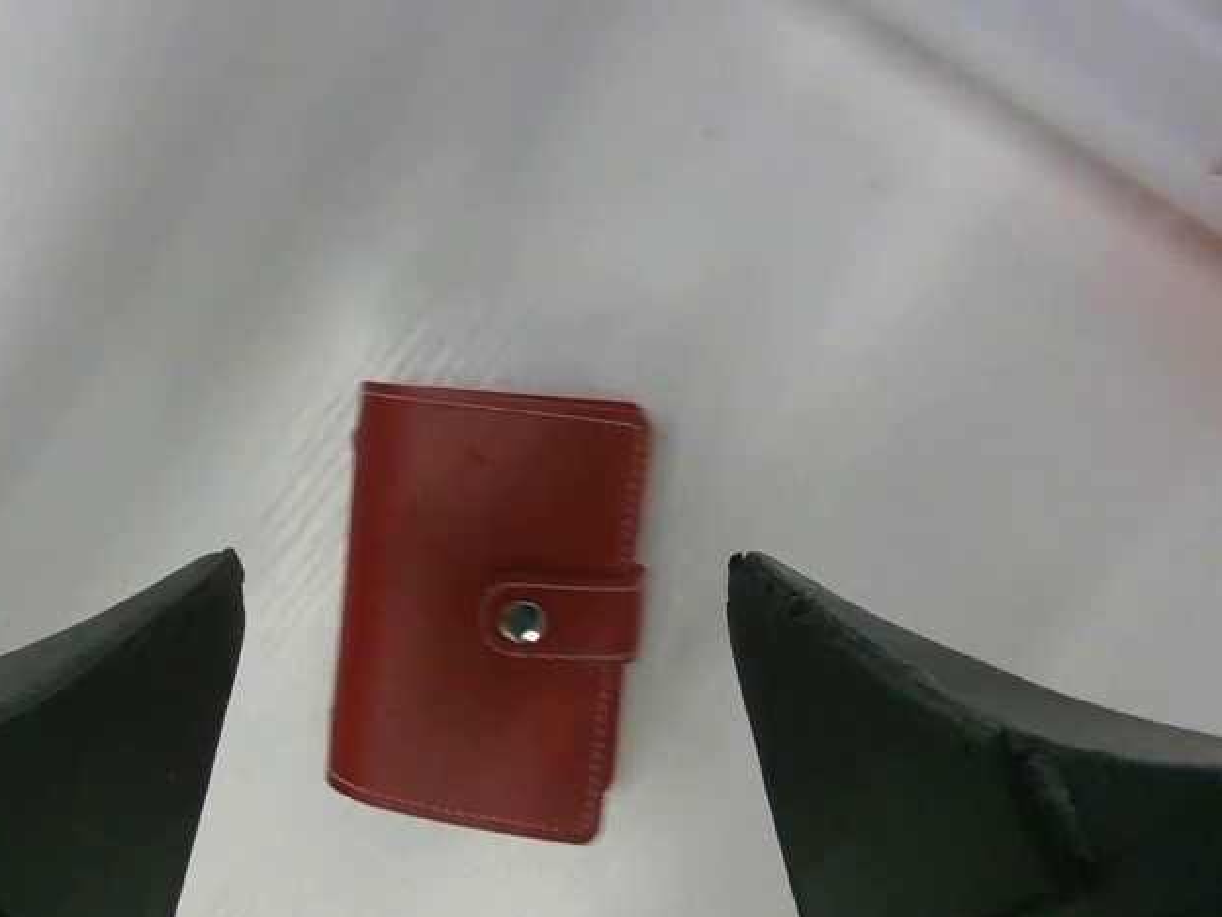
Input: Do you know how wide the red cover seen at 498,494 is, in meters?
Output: about 0.071 m
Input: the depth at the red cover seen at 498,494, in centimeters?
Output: about 19.9 cm
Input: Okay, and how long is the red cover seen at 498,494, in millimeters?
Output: about 104 mm
